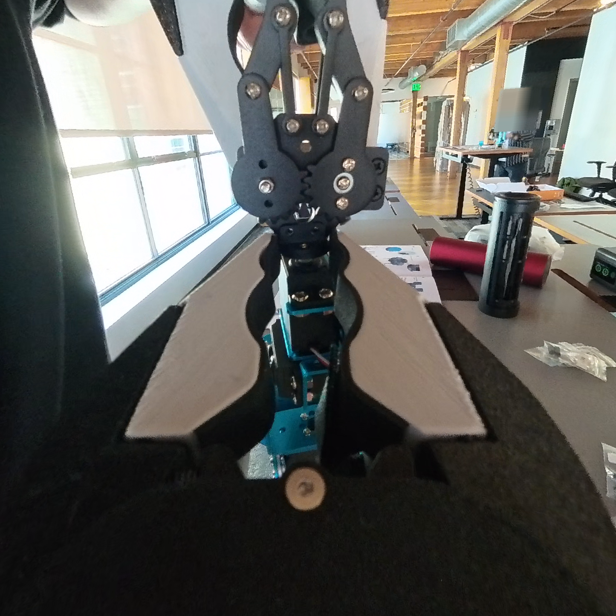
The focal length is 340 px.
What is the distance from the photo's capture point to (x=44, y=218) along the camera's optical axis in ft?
0.716

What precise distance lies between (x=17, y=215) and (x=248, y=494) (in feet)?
0.773

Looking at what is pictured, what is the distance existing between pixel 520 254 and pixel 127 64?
9.213 feet

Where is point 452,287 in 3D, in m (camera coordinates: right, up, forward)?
(0.265, 0.041, 0.621)

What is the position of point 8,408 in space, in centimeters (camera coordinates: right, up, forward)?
(-17.1, -5.6, 20.6)

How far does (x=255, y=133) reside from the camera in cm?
10.9

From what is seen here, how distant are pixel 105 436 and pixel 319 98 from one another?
0.113 m

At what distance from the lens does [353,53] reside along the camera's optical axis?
4.68 inches

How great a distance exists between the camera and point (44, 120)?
21.9 cm

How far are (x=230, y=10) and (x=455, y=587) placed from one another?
0.574 feet

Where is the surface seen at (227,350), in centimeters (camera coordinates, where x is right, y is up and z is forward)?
(-1.8, -0.9, 8.1)

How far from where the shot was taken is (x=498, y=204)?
1.523 ft

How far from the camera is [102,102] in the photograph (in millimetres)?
2029

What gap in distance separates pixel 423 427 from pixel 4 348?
23.6cm

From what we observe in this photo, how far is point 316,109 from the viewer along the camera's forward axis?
0.113m

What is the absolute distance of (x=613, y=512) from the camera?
277 mm

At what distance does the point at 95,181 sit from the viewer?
2.303 meters
